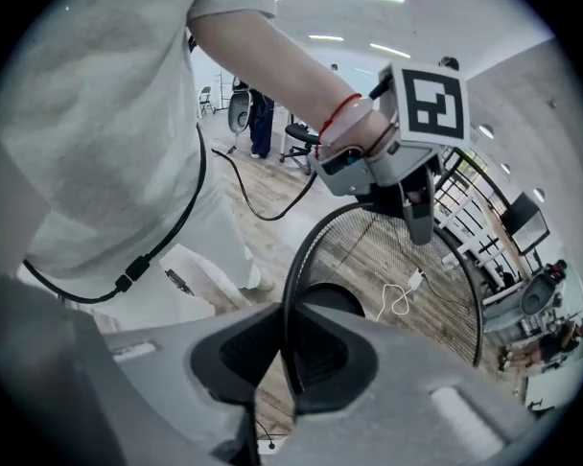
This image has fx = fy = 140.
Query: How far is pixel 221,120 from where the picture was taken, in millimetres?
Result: 2706 millimetres, roughly.
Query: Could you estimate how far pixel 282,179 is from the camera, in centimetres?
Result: Close to 156.1 centimetres.
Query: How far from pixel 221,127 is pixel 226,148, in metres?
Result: Just about 1.177 metres.
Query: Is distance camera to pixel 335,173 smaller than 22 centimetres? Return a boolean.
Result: true
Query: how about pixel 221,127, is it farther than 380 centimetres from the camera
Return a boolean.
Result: false
